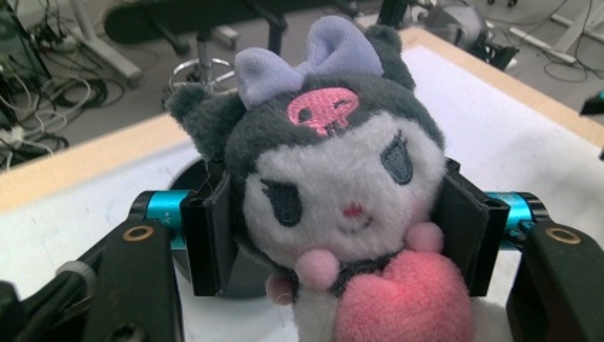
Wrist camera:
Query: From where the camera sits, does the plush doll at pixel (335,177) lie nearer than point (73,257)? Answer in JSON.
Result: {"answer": true}
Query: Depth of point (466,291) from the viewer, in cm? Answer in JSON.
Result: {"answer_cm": 7.2}
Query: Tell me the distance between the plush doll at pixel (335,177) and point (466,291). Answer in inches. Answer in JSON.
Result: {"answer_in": 1.6}
